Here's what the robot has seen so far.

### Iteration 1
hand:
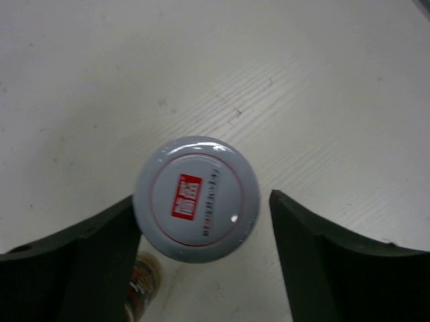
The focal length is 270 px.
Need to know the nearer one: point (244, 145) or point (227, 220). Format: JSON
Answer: {"estimate": "point (227, 220)"}
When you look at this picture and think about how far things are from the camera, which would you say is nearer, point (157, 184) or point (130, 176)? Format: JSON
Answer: {"estimate": "point (157, 184)"}
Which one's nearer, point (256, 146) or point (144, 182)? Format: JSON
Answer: {"estimate": "point (144, 182)"}

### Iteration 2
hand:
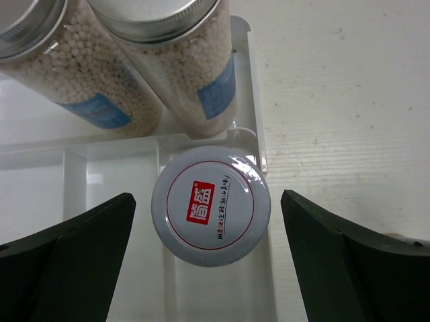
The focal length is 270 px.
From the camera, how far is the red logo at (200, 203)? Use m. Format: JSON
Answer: {"estimate_m": 0.134}
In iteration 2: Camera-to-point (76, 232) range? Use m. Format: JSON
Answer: {"estimate_m": 0.090}
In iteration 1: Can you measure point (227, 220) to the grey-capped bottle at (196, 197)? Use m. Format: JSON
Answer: {"estimate_m": 0.019}
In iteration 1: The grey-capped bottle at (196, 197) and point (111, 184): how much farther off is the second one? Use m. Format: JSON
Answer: {"estimate_m": 0.095}
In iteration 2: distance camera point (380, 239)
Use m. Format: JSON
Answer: {"estimate_m": 0.078}
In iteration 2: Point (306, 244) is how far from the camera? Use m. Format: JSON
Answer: {"estimate_m": 0.109}
